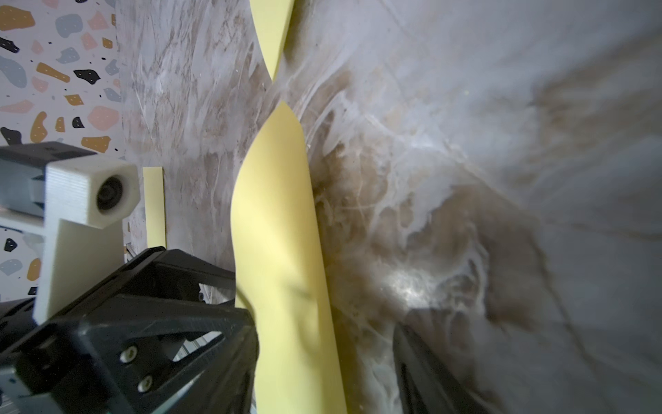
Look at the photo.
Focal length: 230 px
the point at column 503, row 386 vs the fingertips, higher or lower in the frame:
lower
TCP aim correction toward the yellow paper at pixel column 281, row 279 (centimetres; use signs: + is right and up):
-2, 1
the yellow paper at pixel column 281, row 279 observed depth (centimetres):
11
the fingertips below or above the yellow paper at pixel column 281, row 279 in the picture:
below
